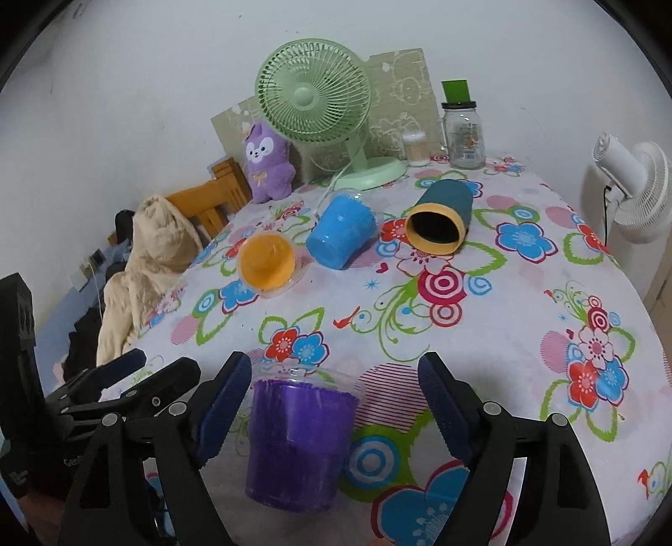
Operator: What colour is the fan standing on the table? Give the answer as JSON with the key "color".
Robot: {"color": "light green"}
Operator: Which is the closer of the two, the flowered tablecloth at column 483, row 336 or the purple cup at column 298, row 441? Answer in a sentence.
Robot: Of the flowered tablecloth at column 483, row 336 and the purple cup at column 298, row 441, the shallower in depth is the purple cup.
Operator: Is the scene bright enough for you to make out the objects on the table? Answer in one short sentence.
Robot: Yes, the lighting is soft but bright enough to see the objects clearly.
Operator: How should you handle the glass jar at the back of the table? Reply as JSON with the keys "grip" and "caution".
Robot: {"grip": "close gently around the sides of the jar and keep it upright", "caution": "it looks like glass, so avoid squeezing hard or knocking it over"}
